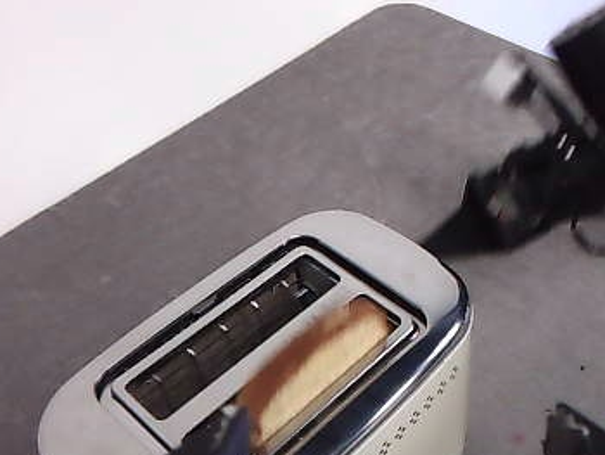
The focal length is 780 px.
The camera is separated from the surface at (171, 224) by 82.2 centimetres.
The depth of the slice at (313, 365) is 42.1 centimetres.
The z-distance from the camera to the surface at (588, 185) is 59.2 centimetres.
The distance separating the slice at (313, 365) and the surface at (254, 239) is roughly 38.0 centimetres.
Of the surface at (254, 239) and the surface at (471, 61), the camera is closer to the surface at (254, 239).
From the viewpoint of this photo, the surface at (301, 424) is 42.2 centimetres away.
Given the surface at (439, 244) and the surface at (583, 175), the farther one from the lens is the surface at (439, 244).
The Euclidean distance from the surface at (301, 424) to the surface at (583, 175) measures 30.9 centimetres.
